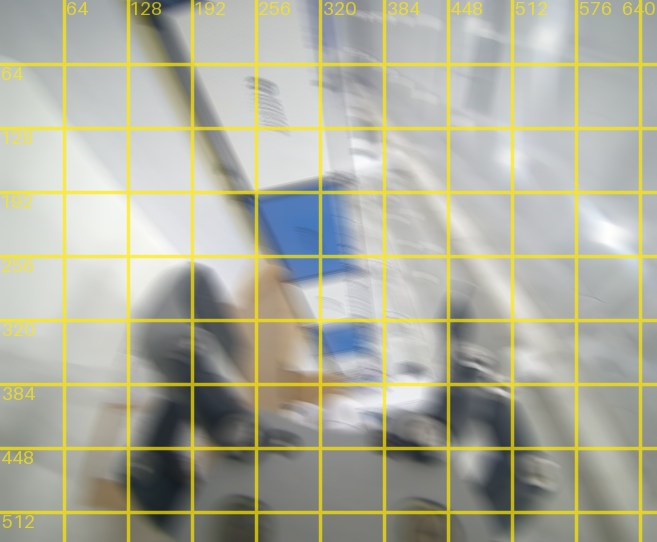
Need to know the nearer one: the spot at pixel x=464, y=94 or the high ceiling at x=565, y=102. the high ceiling at x=565, y=102
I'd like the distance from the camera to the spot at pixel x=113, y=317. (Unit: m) ~0.33 m
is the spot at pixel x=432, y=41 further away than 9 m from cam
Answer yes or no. no
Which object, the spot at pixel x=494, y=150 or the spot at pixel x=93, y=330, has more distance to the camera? the spot at pixel x=494, y=150
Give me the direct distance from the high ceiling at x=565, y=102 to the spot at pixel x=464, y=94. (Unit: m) ~2.30 m
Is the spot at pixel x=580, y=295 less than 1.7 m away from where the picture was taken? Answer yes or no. no
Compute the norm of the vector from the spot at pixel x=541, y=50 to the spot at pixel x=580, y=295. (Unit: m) ~3.96 m
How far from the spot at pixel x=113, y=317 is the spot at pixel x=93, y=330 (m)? ~0.03 m
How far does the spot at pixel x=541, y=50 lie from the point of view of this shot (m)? ~3.36 m
